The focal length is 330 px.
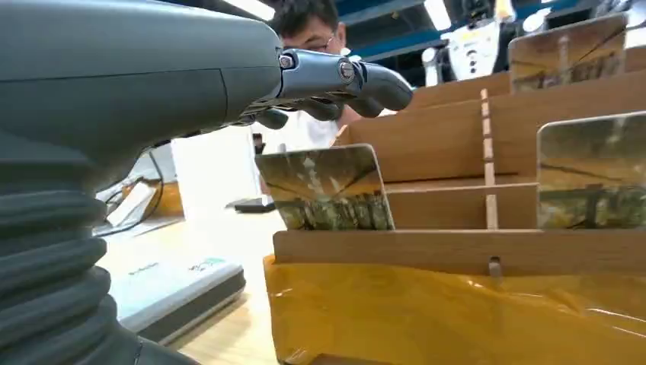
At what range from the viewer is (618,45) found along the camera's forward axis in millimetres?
179

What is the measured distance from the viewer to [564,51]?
0.186 m

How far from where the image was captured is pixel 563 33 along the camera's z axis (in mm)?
182

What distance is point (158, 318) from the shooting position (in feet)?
0.601

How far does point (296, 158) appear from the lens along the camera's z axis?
0.128 meters

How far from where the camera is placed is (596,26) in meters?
0.178

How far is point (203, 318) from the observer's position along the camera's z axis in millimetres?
208
